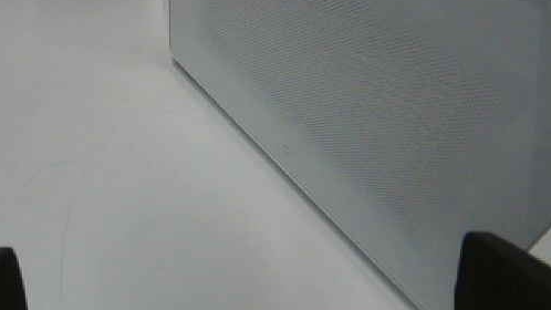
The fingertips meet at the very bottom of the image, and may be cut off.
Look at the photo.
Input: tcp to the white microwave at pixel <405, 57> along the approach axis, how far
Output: 18.9cm along the approach axis.
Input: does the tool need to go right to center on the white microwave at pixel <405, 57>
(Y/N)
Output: Y.
